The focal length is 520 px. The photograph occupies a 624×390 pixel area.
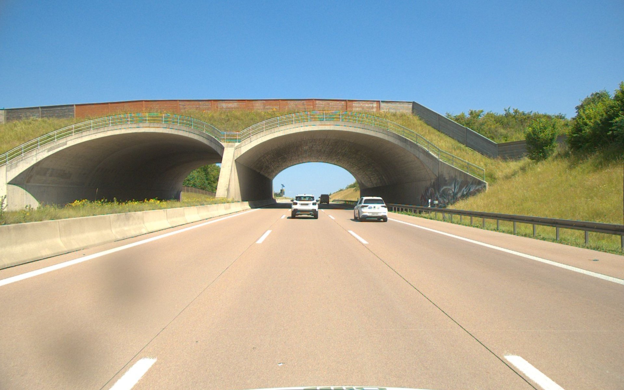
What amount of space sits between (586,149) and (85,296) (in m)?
37.8

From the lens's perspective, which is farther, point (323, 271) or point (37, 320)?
point (323, 271)

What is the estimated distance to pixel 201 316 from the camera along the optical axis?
6.59 m

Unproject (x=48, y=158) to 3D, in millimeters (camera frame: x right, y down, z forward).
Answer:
(-27599, -3308, 53988)

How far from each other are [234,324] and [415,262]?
6943 millimetres

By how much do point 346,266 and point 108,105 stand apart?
57417 millimetres

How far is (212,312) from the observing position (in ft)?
22.7

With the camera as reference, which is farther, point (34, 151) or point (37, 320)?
point (34, 151)

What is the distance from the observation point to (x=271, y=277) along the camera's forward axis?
32.6 ft

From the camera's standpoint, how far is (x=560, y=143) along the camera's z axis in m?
47.1

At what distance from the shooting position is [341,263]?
12075 millimetres

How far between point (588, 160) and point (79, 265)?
32.4 meters

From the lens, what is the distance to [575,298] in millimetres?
8090

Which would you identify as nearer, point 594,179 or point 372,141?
point 594,179

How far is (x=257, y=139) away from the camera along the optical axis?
5609cm

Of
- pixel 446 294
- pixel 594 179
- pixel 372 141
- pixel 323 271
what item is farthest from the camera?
pixel 372 141

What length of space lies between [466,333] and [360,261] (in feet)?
21.0

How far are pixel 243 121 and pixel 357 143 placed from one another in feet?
52.5

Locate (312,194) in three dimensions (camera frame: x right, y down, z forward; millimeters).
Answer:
(-295, 177, 33149)

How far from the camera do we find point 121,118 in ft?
191

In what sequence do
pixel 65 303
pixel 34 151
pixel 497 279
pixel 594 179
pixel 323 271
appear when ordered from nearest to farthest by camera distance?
pixel 65 303, pixel 497 279, pixel 323 271, pixel 594 179, pixel 34 151

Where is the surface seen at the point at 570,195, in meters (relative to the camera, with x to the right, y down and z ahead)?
(13.34, 0.19, 27.63)

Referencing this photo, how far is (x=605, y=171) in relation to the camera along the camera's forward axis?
96.9 feet
